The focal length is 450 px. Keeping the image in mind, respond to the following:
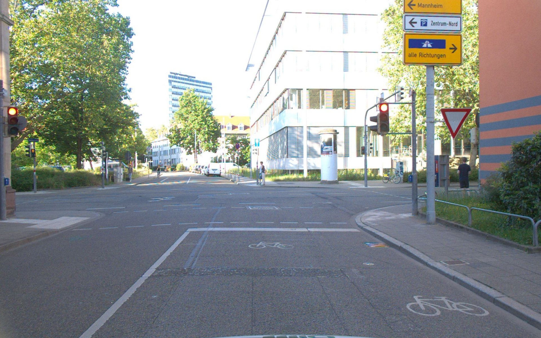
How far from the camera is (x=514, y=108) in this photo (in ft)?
50.5

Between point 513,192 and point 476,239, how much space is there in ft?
4.27

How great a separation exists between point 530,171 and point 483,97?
9016 mm

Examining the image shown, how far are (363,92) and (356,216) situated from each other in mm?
35826

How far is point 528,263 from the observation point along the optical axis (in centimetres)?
685

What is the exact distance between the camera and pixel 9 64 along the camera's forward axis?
1446 cm

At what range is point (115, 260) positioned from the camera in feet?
25.7

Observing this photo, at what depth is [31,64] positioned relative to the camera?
94.0ft

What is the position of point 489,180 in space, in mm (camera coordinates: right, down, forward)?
(5427, 334, 11486)

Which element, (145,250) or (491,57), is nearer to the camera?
(145,250)

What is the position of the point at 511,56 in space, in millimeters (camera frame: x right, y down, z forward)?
(8056, -3556, 15510)

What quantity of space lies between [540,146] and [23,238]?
10.9 meters

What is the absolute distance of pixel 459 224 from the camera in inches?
407

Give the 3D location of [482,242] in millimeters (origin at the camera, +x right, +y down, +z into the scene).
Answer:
(3924, 1383, 8606)

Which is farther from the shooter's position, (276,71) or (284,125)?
(276,71)

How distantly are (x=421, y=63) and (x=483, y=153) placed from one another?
756 cm

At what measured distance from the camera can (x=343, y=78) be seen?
157 feet

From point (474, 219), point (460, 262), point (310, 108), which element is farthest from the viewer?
point (310, 108)

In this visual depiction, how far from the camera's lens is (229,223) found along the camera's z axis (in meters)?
12.3

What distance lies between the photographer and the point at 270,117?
61877mm

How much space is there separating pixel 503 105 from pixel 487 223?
25.8 feet

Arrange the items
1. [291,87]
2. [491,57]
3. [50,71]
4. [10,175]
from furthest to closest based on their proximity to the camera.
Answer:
1. [291,87]
2. [50,71]
3. [491,57]
4. [10,175]

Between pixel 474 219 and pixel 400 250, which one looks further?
pixel 474 219
